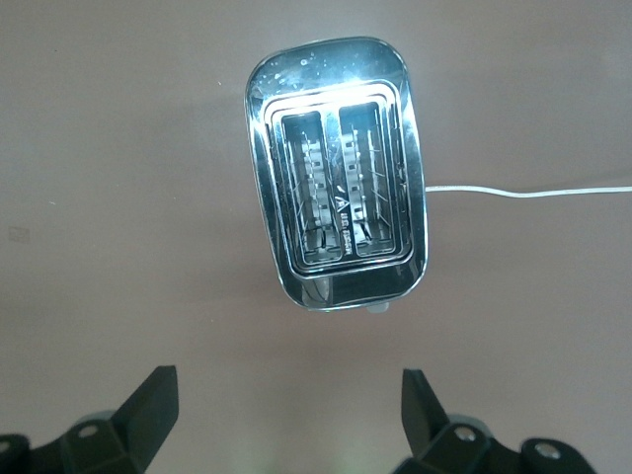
Would the toaster go between two walls 10 centimeters apart?
=> No.
Measure the toaster for me, longest side. Measure in cm. No need to be exact. Digits only.
=> 25
